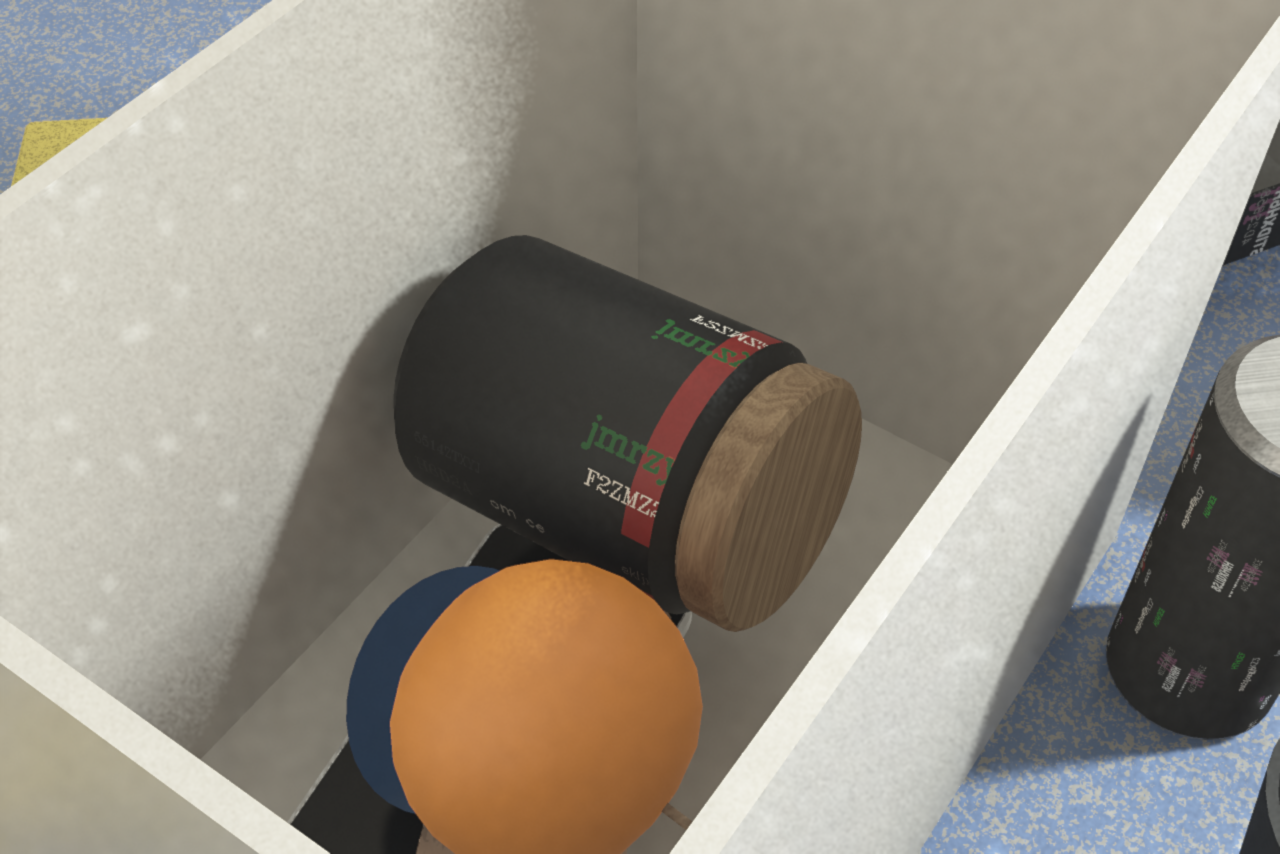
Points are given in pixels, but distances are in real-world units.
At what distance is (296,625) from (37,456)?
0.148m

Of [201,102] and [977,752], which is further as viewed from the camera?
[977,752]

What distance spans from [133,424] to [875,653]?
0.205 meters

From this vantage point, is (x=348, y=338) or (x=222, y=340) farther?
(x=348, y=338)

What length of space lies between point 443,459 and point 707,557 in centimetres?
8.6

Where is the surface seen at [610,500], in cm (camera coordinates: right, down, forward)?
(-0.8, 1.9, 41.3)

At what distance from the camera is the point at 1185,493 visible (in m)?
0.431

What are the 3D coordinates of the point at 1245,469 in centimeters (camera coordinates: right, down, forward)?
(15.3, 1.1, 40.1)

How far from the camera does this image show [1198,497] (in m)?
0.424

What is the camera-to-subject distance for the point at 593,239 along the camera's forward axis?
1.802 ft

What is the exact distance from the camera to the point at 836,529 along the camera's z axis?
1.769ft

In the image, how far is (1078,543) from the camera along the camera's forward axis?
45.4 centimetres

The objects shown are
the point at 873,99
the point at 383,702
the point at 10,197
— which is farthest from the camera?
the point at 873,99

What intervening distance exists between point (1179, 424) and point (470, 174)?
27.7 centimetres

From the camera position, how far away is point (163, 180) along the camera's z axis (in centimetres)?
35.7

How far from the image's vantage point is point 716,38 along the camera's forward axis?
0.490 m

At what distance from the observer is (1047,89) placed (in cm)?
42.9
